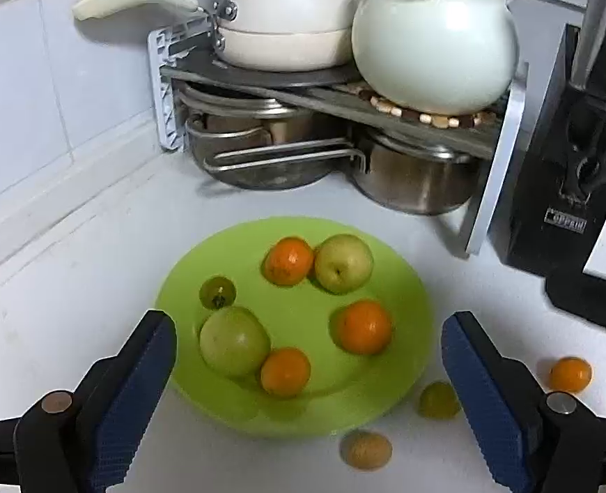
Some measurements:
Where along the depth axis is pixel (x=446, y=420), counting from the camera, in meters?
=> Around 0.282 metres.
depth from camera for pixel (x=192, y=130)
(in meters)
=> Around 0.400 metres.
distance from pixel (x=88, y=45) to pixel (x=446, y=420), in meters?
=> Around 0.492 metres.
Please tell me the depth of pixel (x=391, y=54) as seen from the camera. (in meters)
=> Around 0.317 metres.
What's the range from the camera to pixel (x=361, y=199), in meters?
=> Around 0.483 metres.
